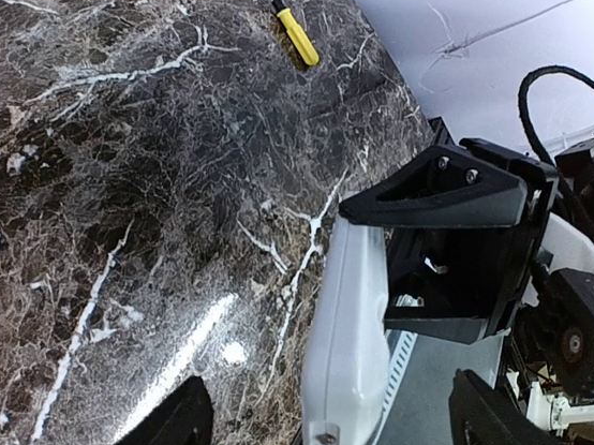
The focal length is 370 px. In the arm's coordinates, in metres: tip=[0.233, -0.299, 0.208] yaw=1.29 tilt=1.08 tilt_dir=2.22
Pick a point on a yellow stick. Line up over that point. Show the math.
Yellow stick: pixel (297, 35)
Where the gripper would land: (332, 395)
Gap right in the picture ≈ 0.142 m, ignoring height (the point only appears left of the landing spot because of the viewpoint)
Gap up in the picture ≈ 0.363 m
Picture right, in the arm's axes = (cos(yaw), sin(yaw)) = (cos(1.29), sin(1.29)) = (0.277, 0.961)
Picture up, in the arm's axes = (-sin(yaw), cos(yaw)) = (-0.961, 0.277)
Move = gap right × picture right + gap up × picture up = 0.142 × (0.277, 0.961) + 0.363 × (-0.961, 0.277) = (-0.310, 0.237) m
New position = tip + move = (0.233, -0.299) + (-0.310, 0.237) = (-0.077, -0.062) m
Length of the move = √((-0.310)² + 0.237²) = 0.390 m
Lined up before the move (within 0.02 m)? 0.390 ≥ 0.02, so no
